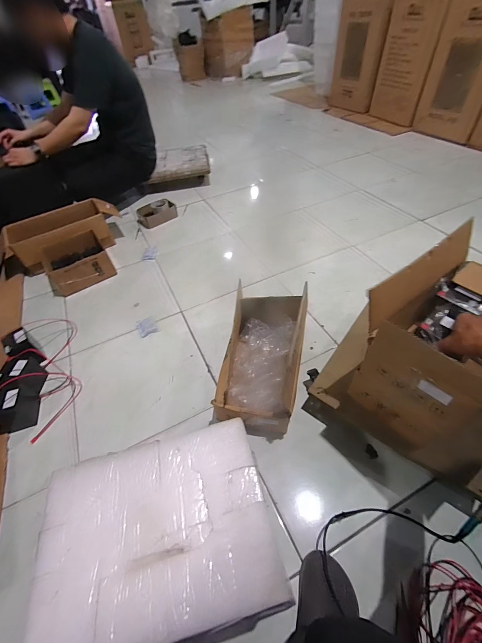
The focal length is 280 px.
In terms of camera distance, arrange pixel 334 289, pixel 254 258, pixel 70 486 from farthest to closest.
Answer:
1. pixel 254 258
2. pixel 334 289
3. pixel 70 486

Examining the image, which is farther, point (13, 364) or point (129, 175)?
point (129, 175)

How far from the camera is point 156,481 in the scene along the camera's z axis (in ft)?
1.295

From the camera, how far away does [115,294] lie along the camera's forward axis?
1137 millimetres

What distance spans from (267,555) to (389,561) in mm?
400

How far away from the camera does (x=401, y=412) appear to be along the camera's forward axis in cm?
59.8

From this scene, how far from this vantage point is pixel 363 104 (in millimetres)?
2236

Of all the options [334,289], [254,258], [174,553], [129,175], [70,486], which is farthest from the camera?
[129,175]

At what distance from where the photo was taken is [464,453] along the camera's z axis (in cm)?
58.4

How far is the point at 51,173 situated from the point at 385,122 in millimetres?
2296

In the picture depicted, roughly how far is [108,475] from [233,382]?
0.441 metres

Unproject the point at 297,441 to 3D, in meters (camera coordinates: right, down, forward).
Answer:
(0.144, 0.306, 0.721)

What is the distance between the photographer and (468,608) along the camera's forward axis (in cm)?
51.2

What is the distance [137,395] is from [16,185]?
46.35 inches

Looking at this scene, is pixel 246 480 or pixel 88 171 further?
pixel 88 171

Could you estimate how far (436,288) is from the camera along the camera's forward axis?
615mm

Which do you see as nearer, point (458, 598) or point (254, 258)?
point (458, 598)

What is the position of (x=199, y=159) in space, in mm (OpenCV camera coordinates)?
(-245, -966, 1684)

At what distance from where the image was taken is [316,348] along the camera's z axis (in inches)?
35.26

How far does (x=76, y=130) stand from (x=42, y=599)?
1594 mm

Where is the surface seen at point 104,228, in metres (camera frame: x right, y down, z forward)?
(-0.627, -0.426, 1.297)

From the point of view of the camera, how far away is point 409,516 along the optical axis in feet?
1.996

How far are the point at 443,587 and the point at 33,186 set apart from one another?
1919mm
